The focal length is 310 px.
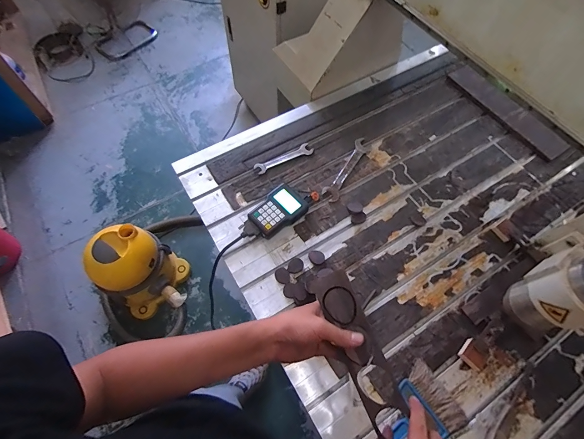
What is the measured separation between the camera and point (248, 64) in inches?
72.95

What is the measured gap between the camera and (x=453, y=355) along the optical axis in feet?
2.361

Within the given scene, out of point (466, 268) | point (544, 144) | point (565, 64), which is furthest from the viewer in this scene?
point (544, 144)

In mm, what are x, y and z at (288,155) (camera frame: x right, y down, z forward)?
(-11, -199, 958)

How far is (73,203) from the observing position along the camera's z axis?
5.612ft

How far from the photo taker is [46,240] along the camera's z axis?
5.251 feet

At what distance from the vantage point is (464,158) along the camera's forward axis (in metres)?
0.978

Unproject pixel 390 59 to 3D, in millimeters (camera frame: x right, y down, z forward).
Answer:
(364, -592, 1148)

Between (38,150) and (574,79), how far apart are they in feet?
8.007

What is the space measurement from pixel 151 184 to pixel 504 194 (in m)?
1.698

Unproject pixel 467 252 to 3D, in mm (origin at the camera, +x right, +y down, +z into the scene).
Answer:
(471, 89, 832)

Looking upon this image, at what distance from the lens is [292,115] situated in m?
1.033

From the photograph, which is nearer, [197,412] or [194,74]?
[197,412]

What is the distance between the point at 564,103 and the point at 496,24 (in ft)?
0.702

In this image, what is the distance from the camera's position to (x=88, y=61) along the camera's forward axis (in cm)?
226.3

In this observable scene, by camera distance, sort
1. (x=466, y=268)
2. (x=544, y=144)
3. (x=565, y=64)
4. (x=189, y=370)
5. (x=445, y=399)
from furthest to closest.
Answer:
(x=544, y=144) > (x=466, y=268) > (x=445, y=399) > (x=565, y=64) > (x=189, y=370)

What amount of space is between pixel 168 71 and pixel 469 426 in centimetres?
254.5

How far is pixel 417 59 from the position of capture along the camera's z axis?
118.2 centimetres

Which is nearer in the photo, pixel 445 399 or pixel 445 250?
pixel 445 399

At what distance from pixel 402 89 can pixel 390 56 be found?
142 mm

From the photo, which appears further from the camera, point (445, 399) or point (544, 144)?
point (544, 144)

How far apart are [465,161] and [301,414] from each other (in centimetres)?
116.7

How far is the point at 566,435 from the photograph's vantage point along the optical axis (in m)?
0.649
